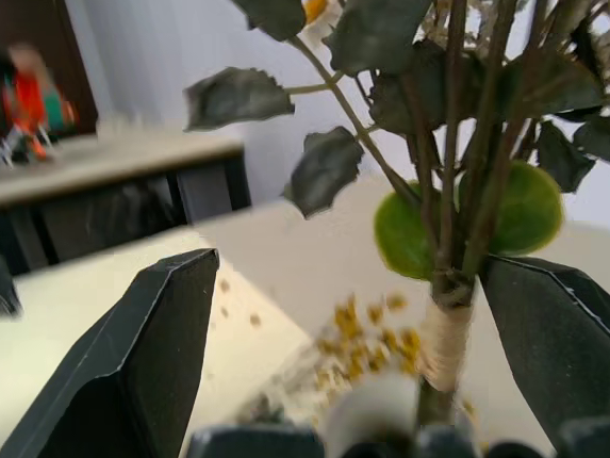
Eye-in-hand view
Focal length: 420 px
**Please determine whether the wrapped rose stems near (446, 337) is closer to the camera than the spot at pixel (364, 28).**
No.

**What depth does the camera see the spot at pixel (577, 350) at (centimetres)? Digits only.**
6.9

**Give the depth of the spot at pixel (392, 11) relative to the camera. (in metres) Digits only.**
0.092

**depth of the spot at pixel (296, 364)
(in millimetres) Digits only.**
378

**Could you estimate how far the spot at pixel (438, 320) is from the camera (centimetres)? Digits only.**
12.9

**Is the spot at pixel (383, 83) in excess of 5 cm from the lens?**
Yes.

